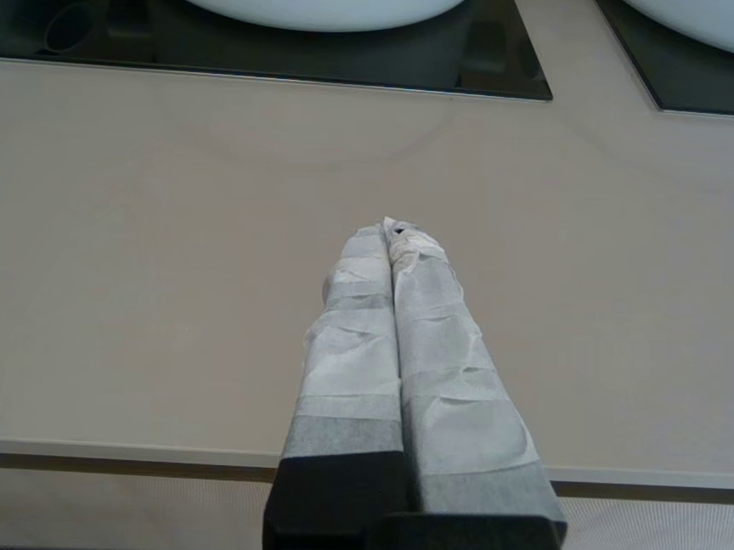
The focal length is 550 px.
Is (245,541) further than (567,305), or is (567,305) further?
(567,305)

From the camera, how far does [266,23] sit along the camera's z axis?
410 millimetres

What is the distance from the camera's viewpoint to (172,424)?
230mm

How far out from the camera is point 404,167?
34.4cm

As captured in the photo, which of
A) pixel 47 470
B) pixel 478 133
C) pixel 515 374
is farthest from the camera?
pixel 478 133

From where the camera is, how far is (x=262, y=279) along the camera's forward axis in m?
0.28

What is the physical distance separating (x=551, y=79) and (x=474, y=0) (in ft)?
0.40

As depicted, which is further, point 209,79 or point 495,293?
point 209,79

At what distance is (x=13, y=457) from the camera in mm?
219

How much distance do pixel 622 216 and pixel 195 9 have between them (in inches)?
13.93

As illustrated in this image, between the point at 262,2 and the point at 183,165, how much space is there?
15.4 centimetres

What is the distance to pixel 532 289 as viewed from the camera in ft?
0.97

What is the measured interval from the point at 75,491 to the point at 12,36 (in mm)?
342

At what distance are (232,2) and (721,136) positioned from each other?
370 mm

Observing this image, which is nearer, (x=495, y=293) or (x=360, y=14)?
(x=495, y=293)

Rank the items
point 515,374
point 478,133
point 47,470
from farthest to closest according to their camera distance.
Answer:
1. point 478,133
2. point 515,374
3. point 47,470

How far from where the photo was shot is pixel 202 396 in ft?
0.79

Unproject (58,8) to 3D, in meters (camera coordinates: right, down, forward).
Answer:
(-0.244, -0.211, 0.413)

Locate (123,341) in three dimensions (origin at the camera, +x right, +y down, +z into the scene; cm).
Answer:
(-11.4, 3.1, 25.1)

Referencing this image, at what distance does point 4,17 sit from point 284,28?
0.703 ft

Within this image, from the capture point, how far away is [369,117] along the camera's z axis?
0.37 meters

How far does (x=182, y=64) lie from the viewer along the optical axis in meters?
0.38

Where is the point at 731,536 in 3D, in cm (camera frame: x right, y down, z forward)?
(16.7, 12.0, 25.6)
